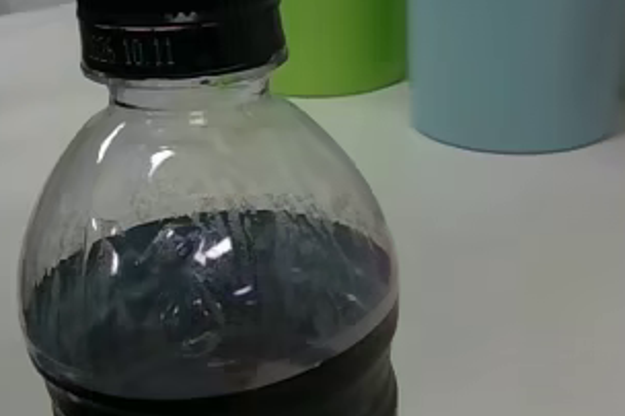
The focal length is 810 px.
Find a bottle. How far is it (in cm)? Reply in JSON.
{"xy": [210, 318], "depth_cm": 12.2}
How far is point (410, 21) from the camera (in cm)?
55.3
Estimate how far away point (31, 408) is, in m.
0.316
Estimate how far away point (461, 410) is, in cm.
31.0
